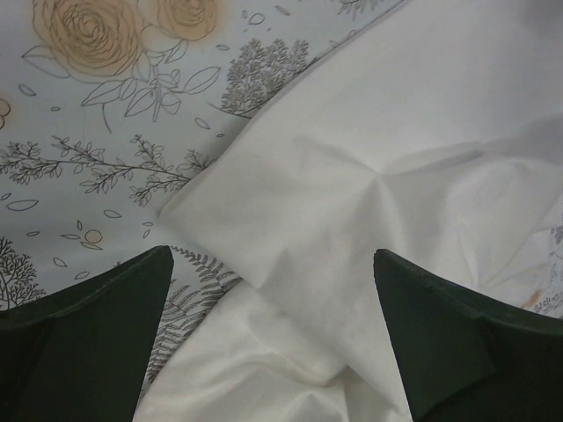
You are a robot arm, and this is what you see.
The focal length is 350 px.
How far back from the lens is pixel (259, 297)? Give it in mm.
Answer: About 226 mm.
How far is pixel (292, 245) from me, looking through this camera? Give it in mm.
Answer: About 208 mm.
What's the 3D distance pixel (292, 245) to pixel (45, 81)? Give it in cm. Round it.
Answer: About 14 cm.
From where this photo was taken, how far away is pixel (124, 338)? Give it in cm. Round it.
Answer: About 10 cm.
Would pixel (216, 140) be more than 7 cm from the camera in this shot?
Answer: Yes.
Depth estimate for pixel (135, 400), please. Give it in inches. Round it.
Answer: About 4 in.
